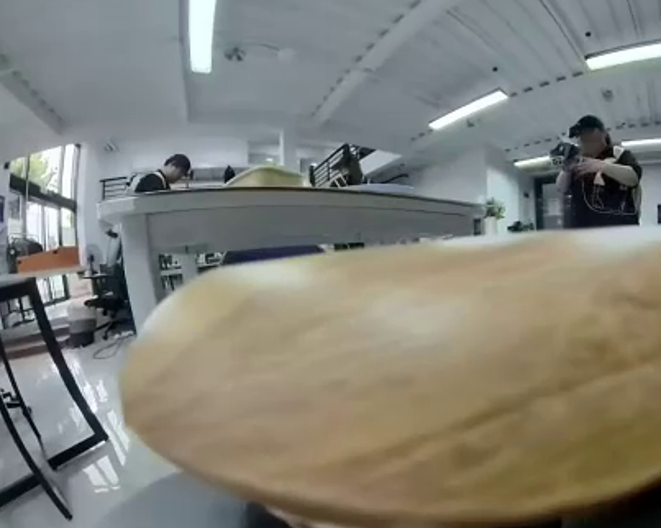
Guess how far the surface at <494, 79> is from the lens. 232.8 cm.
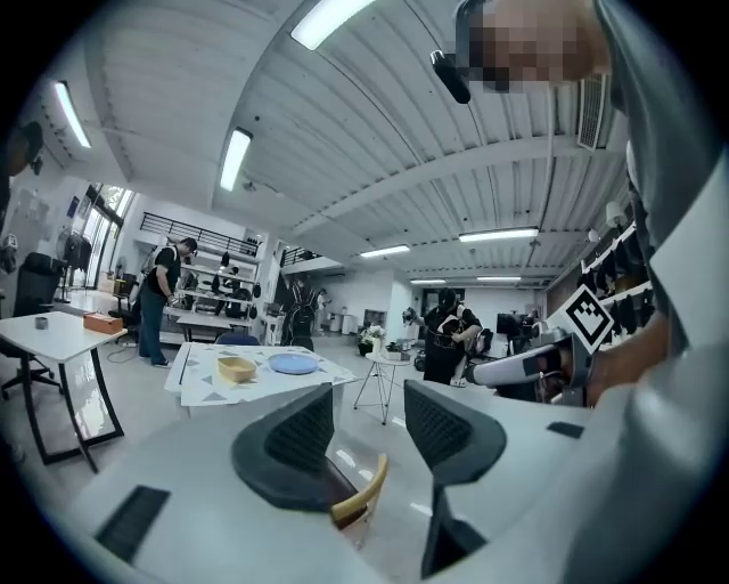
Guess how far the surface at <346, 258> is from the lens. 514.9 cm.
